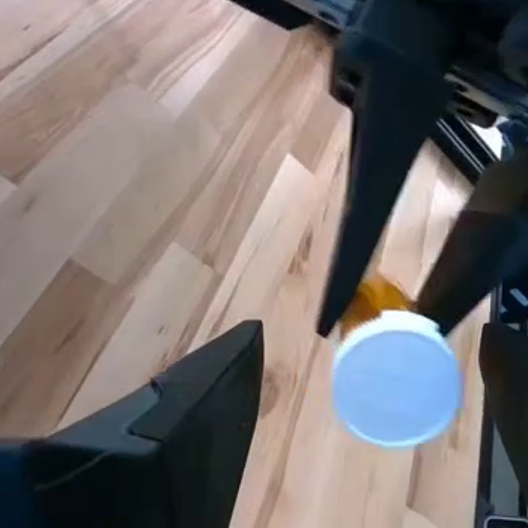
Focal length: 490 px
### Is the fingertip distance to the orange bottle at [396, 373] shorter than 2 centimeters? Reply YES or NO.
YES.

